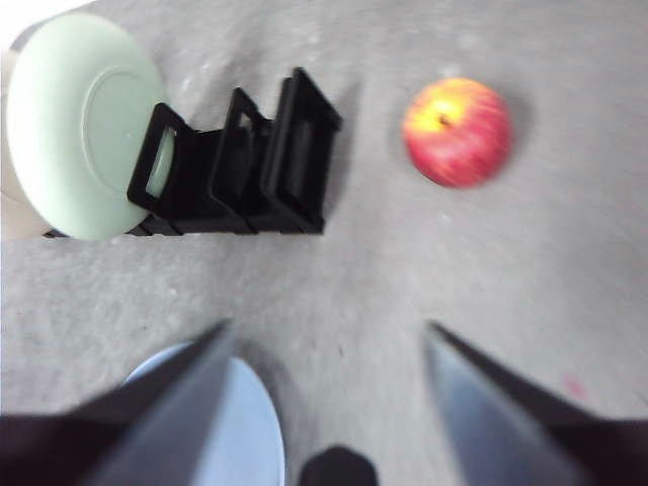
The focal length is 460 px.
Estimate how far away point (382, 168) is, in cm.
39.1
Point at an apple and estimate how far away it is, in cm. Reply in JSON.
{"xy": [458, 122], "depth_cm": 30.2}
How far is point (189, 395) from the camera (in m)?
0.093
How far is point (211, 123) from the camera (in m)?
0.511
